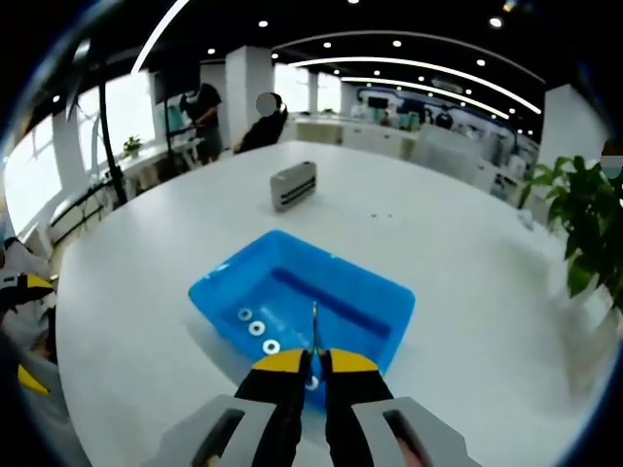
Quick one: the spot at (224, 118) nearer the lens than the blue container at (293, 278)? No.
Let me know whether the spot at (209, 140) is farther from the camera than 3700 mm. No.
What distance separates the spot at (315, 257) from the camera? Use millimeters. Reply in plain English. Looks like 212 mm.
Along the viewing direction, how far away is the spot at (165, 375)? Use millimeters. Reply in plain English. That's 134 mm.
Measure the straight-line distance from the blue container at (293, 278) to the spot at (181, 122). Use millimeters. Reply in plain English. 1692 mm or so.
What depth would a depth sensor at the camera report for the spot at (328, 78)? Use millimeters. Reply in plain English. It's 4326 mm away.
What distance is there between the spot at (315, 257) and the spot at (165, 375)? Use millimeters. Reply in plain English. Approximately 204 mm.
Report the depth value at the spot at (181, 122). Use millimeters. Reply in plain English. Around 1140 mm.
